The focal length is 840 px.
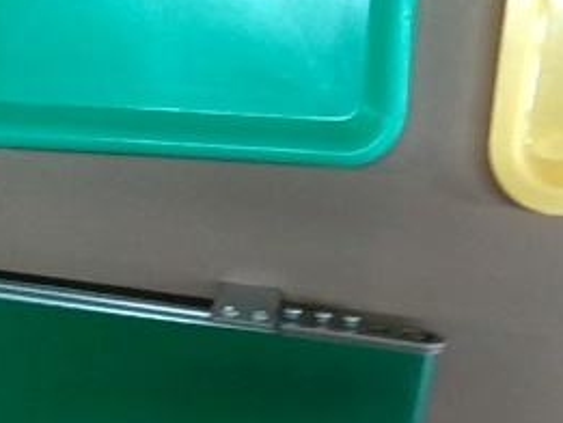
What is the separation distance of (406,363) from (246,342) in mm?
79

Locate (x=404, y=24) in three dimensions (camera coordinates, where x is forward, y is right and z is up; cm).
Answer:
(41.4, 5.9, 8.8)

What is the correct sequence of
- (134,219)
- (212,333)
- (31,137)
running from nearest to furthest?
(212,333), (31,137), (134,219)

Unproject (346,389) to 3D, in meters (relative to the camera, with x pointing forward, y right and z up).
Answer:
(0.405, 0.032, -0.088)

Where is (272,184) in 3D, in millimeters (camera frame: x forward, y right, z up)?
(456, -4, 13)

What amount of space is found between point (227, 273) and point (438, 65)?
0.158 m

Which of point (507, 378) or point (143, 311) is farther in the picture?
point (507, 378)

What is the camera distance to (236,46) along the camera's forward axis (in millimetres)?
444

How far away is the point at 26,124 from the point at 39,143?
0.013 m

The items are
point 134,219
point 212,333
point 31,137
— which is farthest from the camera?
point 134,219

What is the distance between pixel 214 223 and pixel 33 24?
0.138 metres

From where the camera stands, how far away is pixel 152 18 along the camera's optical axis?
0.445 m

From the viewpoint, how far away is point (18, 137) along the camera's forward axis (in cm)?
43.7

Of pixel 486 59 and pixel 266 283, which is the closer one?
pixel 486 59

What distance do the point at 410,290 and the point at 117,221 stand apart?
0.166m

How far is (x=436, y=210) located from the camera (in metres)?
0.453

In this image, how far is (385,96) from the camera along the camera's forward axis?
1.405ft

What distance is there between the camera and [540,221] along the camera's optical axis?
0.450 m

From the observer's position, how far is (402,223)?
45.5 cm

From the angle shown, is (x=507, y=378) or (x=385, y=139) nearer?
(x=385, y=139)

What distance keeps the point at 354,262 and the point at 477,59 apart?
4.86 inches

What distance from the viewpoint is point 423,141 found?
44.7cm

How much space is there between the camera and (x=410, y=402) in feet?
1.335
